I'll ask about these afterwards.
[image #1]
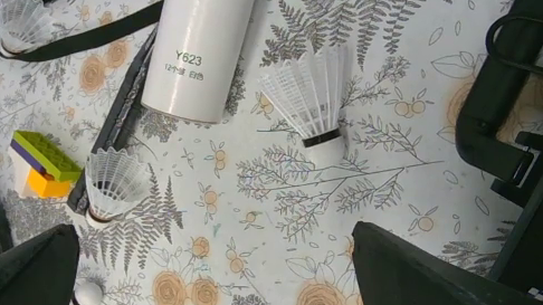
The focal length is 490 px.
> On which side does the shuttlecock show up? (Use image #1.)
Left.
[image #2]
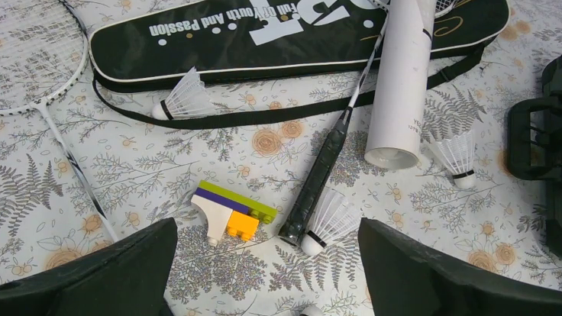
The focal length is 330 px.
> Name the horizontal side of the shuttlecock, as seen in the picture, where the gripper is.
Right.
